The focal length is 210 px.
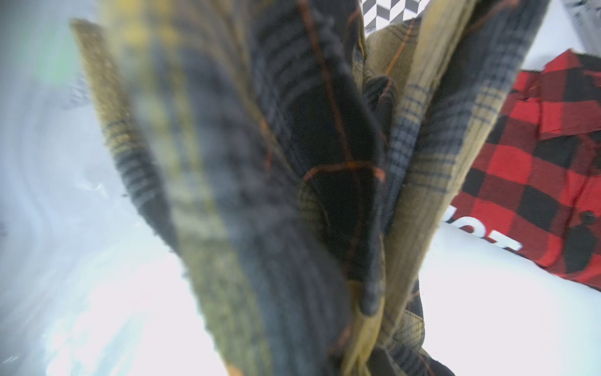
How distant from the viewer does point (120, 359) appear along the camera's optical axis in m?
0.31

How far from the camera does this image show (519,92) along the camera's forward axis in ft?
0.83

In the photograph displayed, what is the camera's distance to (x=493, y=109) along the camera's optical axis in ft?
0.22

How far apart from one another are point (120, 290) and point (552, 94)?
0.63 meters

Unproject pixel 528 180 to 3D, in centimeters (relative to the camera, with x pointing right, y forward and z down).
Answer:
(23.6, 22.2, -1.2)

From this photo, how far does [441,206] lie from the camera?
7.5 centimetres

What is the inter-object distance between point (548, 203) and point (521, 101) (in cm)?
11.4

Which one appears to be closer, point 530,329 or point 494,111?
point 494,111

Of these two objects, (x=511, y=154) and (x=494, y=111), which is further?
(x=511, y=154)

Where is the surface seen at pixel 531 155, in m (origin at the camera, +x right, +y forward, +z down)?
(0.244, 0.227, -0.037)

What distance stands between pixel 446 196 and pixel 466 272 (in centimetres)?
23.7

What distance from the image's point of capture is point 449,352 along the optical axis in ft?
0.76

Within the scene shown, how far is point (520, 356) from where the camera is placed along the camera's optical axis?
21.8 centimetres

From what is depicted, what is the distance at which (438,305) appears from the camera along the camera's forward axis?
0.24 metres

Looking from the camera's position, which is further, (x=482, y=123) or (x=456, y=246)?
(x=456, y=246)

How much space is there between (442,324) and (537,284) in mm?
108

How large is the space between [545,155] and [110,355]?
61.7 cm

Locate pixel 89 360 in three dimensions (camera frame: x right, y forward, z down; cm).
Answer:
(-33.0, 32.1, 24.0)

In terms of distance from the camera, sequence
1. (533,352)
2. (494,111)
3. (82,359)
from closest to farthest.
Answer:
(494,111), (533,352), (82,359)

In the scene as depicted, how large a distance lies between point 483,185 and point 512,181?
1.07 inches

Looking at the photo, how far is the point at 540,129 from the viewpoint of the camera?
225mm

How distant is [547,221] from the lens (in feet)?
0.69

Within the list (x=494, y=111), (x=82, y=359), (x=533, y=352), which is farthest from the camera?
(x=82, y=359)
